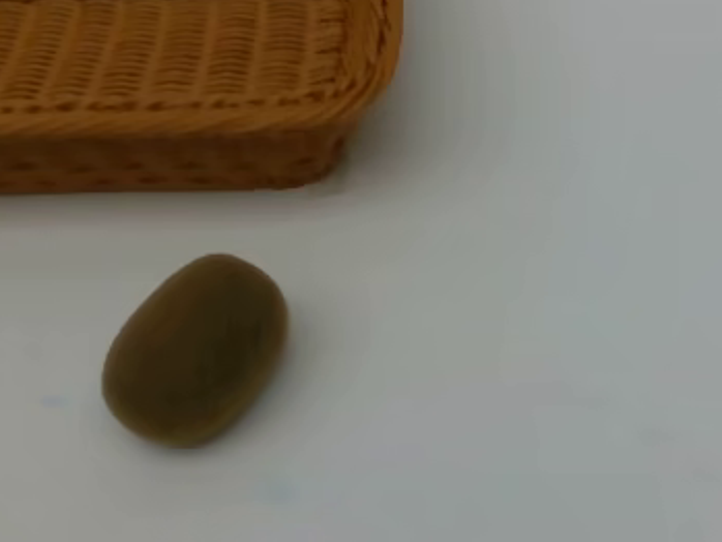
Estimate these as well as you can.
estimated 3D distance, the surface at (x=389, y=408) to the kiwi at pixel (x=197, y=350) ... 7 cm
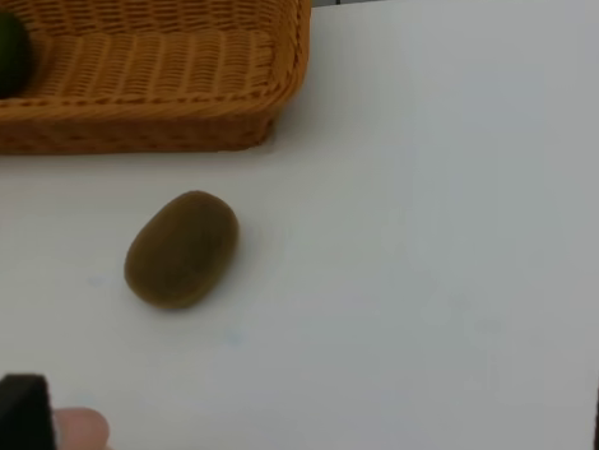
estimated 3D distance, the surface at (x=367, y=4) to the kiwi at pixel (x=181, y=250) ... 32 cm
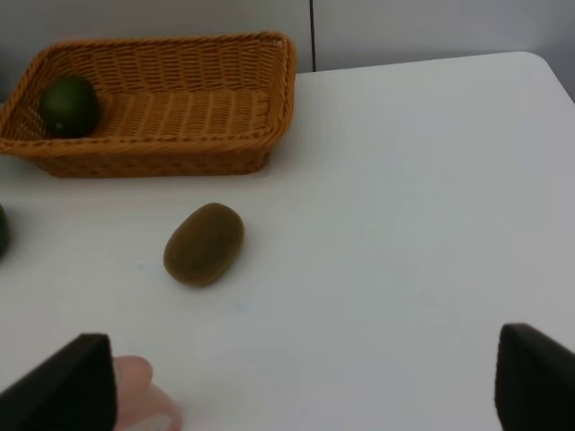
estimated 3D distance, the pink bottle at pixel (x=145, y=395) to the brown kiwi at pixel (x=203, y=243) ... 14 cm
